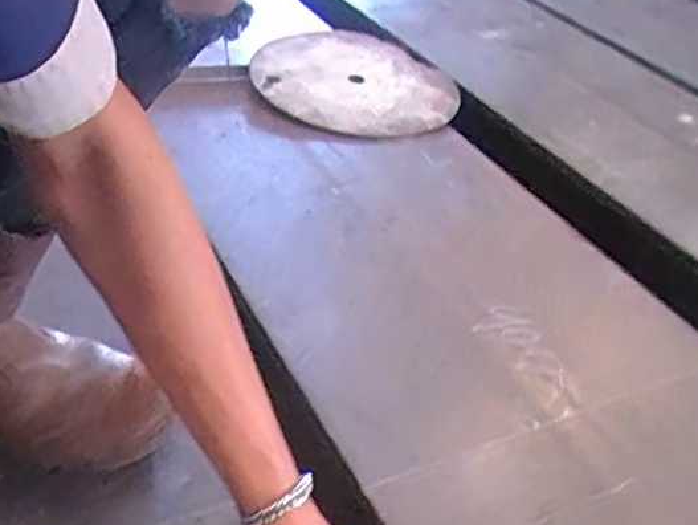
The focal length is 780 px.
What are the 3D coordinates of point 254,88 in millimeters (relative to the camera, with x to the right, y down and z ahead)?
(-140, -260, 1175)

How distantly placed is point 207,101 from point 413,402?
26.18 inches

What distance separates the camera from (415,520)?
0.579m

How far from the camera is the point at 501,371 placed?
725 mm

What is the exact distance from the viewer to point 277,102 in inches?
45.29

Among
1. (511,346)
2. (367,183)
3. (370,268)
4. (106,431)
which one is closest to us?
(106,431)

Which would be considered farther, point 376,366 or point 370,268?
point 370,268

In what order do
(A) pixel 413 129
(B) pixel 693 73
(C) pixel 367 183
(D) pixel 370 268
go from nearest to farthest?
1. (D) pixel 370 268
2. (C) pixel 367 183
3. (A) pixel 413 129
4. (B) pixel 693 73

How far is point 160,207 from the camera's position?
0.405 metres

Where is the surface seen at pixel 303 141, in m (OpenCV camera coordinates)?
(-0.061, -0.165, 1.065)

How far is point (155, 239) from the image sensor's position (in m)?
0.412

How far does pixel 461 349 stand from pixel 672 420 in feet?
0.668

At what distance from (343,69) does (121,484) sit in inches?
33.50

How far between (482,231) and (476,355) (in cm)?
23.5

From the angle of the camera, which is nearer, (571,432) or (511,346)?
(571,432)

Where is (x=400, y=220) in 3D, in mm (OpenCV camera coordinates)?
(63, -51, 944)

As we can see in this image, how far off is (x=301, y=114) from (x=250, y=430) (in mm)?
759

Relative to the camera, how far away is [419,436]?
0.646 meters

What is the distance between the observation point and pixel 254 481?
44.0 centimetres

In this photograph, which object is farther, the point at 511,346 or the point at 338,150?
the point at 338,150

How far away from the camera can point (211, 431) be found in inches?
17.08

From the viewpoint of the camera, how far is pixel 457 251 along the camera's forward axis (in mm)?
900

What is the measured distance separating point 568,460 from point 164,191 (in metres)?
0.428
